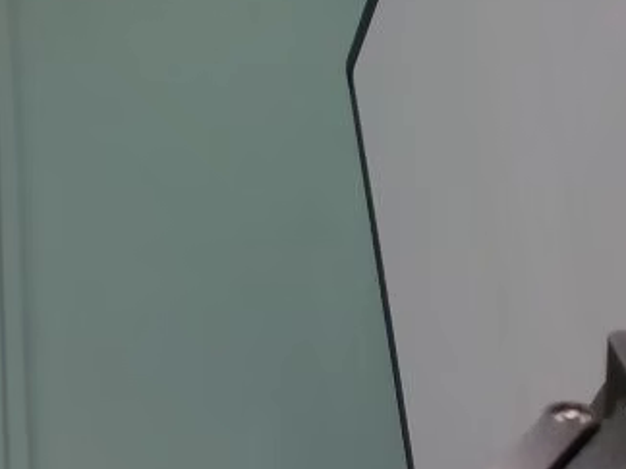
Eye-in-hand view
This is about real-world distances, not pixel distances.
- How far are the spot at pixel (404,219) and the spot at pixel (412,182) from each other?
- roughly 0.04 metres
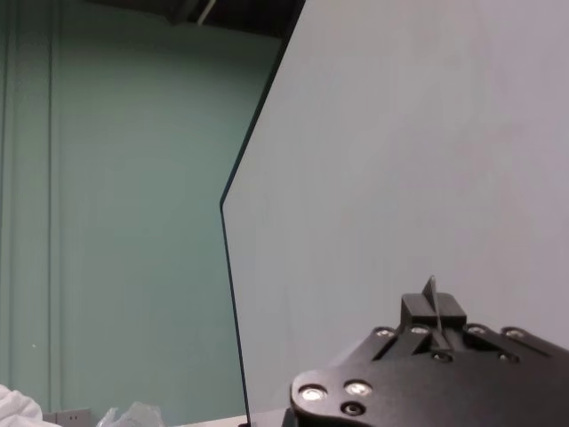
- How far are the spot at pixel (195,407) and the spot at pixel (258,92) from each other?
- roughly 1.15 metres
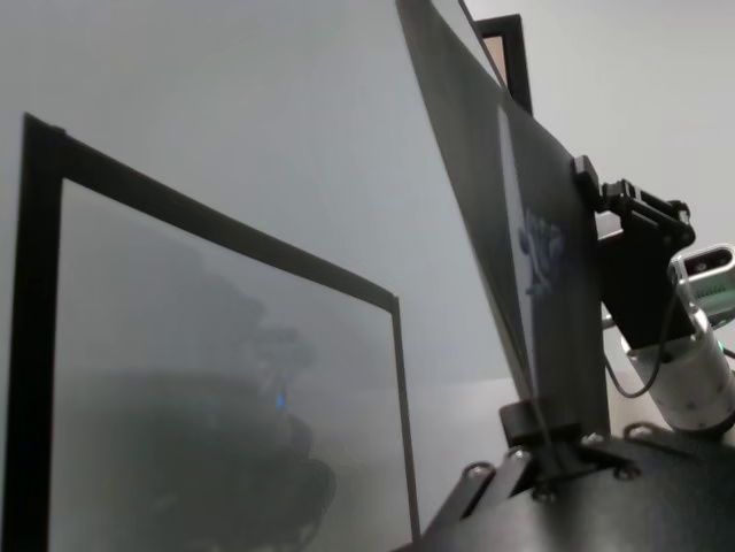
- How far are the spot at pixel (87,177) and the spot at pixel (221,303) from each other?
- roughly 0.08 metres
